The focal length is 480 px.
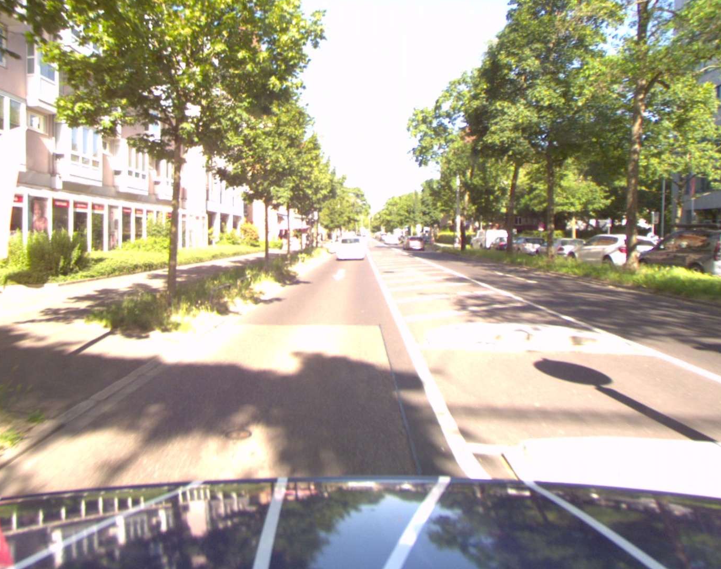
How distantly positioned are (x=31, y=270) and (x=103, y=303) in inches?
127

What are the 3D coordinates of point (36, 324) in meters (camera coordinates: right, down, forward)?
(-5.49, 0.70, 7.17)

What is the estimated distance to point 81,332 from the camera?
682 cm

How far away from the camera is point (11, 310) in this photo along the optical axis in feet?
27.0

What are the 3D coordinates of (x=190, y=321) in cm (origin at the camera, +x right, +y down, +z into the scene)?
(-308, 65, 795)

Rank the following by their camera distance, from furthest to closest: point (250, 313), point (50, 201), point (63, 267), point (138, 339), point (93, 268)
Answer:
1. point (50, 201)
2. point (93, 268)
3. point (63, 267)
4. point (250, 313)
5. point (138, 339)

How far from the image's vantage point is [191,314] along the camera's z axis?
8085mm

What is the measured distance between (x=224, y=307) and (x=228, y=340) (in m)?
2.27

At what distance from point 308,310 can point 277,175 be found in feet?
24.6

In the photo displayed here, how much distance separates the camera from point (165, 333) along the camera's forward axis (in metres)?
6.96

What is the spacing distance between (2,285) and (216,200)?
28.9 m

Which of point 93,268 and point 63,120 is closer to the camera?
point 63,120

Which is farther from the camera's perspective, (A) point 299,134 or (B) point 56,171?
(B) point 56,171

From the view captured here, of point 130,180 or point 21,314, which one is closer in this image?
point 21,314

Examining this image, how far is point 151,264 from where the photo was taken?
15991mm

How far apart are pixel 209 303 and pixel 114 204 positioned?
15202 mm

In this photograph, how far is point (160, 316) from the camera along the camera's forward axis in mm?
7434

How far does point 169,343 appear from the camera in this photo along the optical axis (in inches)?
268

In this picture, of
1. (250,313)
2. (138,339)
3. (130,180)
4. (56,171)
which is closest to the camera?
(138,339)

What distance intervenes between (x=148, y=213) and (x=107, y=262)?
38.2ft

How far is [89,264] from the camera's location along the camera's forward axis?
1269 centimetres

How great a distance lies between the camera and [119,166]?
928 inches

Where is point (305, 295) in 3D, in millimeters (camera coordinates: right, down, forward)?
(-1772, 265, 13021)
